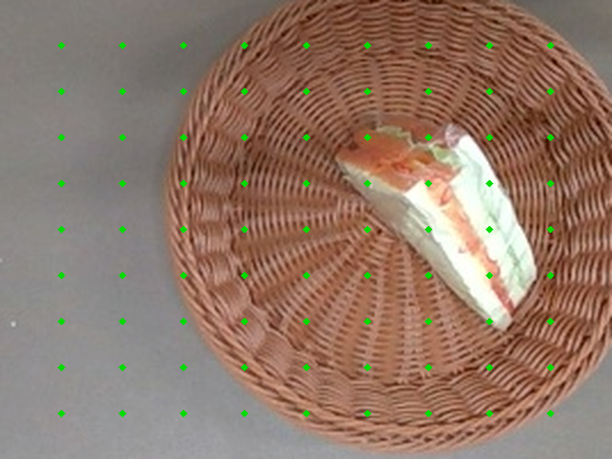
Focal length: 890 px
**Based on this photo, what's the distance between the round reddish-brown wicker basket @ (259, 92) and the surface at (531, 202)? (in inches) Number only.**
7.6

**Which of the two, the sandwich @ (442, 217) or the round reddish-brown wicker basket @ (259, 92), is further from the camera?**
round reddish-brown wicker basket

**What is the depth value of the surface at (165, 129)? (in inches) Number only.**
23.6

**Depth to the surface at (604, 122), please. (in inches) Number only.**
21.8

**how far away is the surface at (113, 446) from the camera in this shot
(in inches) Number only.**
22.4

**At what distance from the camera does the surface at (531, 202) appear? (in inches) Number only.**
23.1

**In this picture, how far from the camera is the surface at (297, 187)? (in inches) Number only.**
22.9

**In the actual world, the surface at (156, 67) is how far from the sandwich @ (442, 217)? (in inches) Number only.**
9.5

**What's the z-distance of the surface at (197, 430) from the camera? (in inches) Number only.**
22.5

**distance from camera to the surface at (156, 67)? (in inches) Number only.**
23.9

